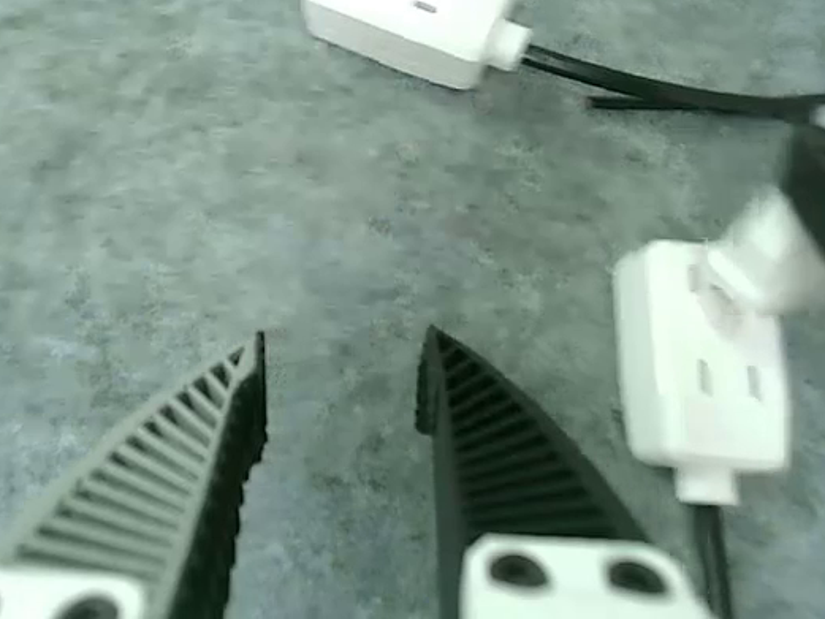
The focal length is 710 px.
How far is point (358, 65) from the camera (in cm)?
19.4
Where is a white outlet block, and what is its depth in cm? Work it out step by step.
Pixel: (699, 358)
Opposite edges: (689, 244), (715, 502)
Apparent size = √((715 − 689)² + (502 − 244)²) = 259 px
Actual size ≈ 5.6 cm
Depth = focal length × actual size ÷ apparent size = 710 × 5.6 ÷ 259 = 15.4 cm
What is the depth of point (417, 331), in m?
0.17
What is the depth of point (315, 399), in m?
0.16
